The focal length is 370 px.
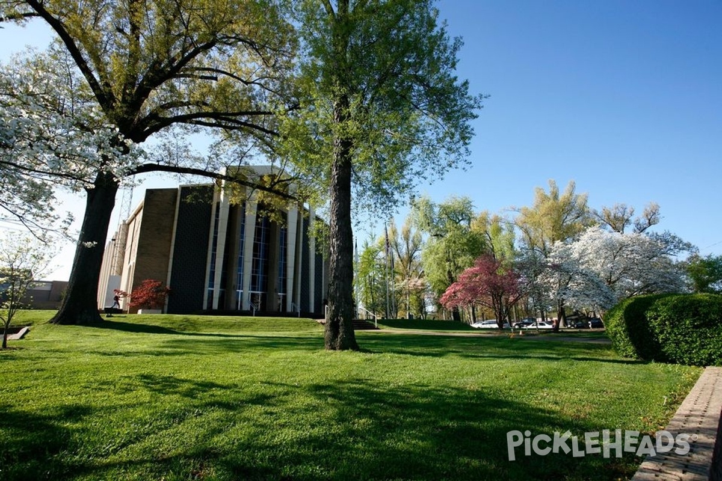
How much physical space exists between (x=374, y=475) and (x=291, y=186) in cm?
1590

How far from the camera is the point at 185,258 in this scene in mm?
32375

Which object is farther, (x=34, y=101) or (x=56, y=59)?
(x=56, y=59)

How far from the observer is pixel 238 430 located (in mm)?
3752

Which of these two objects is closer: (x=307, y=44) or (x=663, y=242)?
(x=307, y=44)

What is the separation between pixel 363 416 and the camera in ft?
14.2

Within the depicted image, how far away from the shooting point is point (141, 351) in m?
8.54

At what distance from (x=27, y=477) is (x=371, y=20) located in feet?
36.8

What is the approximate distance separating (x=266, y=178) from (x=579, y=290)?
2104cm

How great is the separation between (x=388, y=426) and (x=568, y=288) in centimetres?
2502

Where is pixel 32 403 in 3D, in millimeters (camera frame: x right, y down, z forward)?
(-3801, 1881, 4309)

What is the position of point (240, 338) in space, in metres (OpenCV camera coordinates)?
(-4.29, 3.48, 13.25)

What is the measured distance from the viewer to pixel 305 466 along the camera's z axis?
312 cm

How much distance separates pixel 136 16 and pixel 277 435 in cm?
1567

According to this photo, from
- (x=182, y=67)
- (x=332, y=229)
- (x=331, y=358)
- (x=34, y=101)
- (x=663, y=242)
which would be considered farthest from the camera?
(x=663, y=242)

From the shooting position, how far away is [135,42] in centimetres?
1328

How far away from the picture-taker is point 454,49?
11203 millimetres

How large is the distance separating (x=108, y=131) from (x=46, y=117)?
33.0 inches

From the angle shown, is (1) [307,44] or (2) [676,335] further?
(1) [307,44]

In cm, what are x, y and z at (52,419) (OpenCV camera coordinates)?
(-316, 183, 381)

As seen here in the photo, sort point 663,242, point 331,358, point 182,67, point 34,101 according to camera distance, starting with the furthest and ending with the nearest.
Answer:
1. point 663,242
2. point 182,67
3. point 331,358
4. point 34,101

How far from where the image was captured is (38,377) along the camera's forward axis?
5.48 m

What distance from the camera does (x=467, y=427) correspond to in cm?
412
